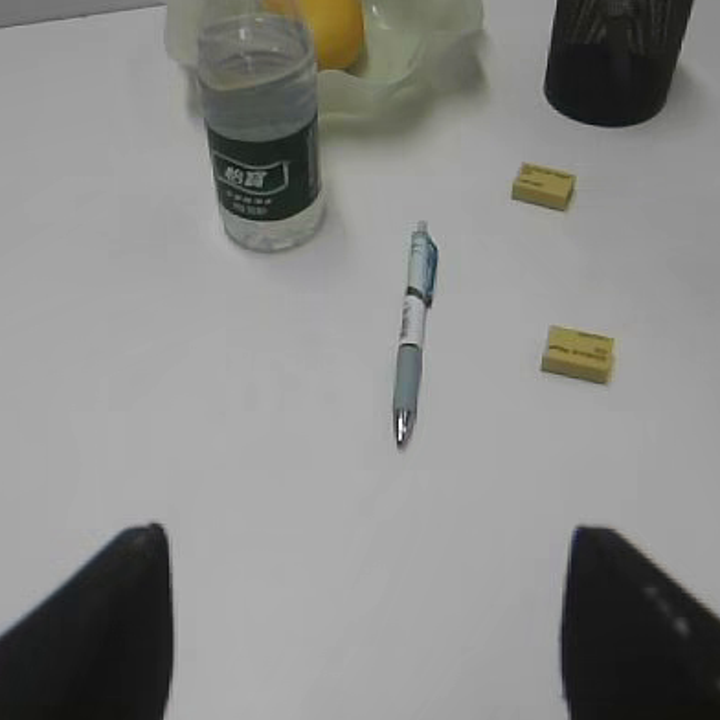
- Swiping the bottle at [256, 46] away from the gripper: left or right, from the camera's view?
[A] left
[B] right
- A
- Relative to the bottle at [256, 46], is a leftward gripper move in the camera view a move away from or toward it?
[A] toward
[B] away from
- A
